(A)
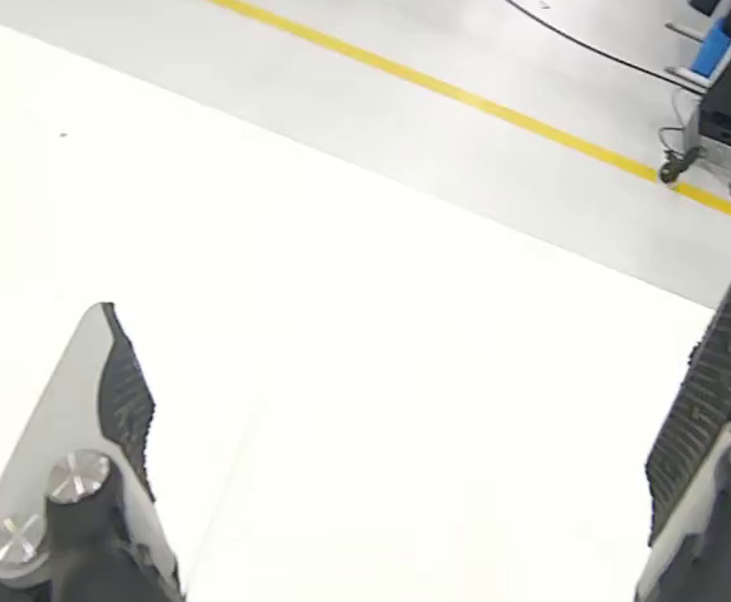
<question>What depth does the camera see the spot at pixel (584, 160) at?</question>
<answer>197.6 centimeters</answer>
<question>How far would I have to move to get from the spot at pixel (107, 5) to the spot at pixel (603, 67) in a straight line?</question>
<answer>194.5 centimeters</answer>
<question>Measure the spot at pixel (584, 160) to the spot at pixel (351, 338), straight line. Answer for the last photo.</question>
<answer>183.9 centimeters</answer>
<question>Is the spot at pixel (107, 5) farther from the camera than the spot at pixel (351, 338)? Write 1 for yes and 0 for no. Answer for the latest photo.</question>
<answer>1</answer>
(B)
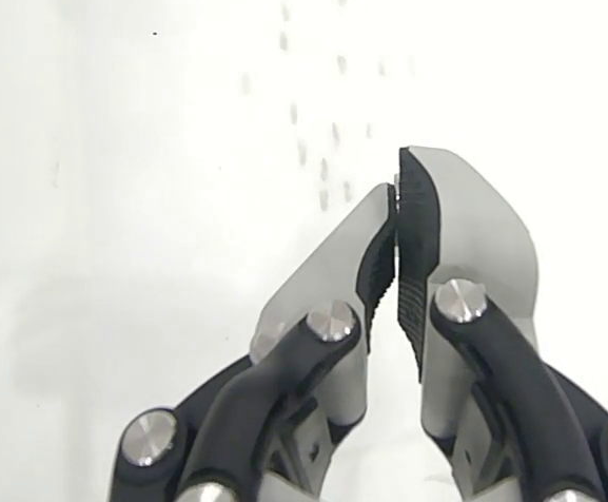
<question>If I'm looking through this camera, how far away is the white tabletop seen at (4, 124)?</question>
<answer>18.3 centimeters</answer>
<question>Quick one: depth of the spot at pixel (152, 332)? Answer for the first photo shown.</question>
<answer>34.0 centimeters</answer>
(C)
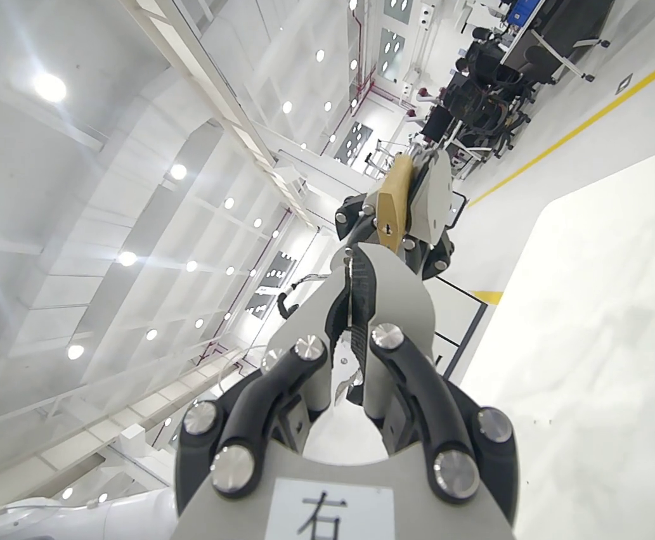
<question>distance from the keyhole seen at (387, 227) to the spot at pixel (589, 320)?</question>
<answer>30.2 centimeters</answer>
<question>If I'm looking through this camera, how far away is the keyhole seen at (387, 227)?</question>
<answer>17.4 centimeters</answer>
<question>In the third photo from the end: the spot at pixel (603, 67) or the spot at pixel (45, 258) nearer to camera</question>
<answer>The spot at pixel (45, 258)</answer>
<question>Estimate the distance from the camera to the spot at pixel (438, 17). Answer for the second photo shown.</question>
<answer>20.6 centimeters</answer>
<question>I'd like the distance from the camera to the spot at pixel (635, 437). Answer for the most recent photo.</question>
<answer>21.5 centimeters</answer>
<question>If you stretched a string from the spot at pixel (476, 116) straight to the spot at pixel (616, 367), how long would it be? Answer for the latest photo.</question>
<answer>409.4 centimeters</answer>
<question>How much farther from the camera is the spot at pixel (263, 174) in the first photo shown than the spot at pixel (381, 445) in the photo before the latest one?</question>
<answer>25.3 centimeters</answer>
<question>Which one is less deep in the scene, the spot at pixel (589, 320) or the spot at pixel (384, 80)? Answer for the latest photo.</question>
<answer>The spot at pixel (589, 320)</answer>
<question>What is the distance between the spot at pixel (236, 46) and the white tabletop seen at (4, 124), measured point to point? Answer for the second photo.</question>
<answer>8.7 centimeters</answer>
